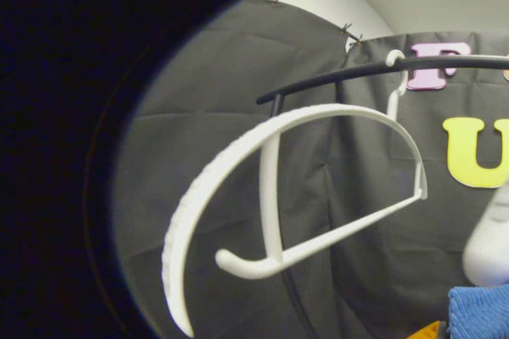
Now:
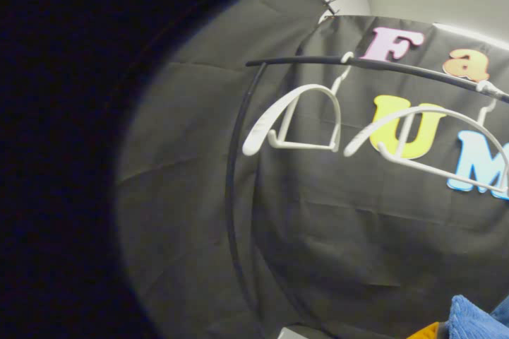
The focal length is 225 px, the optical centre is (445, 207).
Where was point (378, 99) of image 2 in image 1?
[446, 123]
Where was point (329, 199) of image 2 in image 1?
[418, 242]
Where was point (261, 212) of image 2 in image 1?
[341, 262]
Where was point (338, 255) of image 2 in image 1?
[436, 301]
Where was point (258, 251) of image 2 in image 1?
[343, 300]
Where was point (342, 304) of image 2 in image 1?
out of view
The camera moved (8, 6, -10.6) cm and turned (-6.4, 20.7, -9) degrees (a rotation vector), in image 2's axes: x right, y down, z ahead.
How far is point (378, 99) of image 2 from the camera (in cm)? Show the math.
Same point in image 1: (446, 123)
Lens distortion: too large to triangulate
Depth ≈ 85.2 cm
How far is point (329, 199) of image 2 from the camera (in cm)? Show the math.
Same point in image 1: (418, 242)
Lens distortion: too large to triangulate
Depth ≈ 86.9 cm
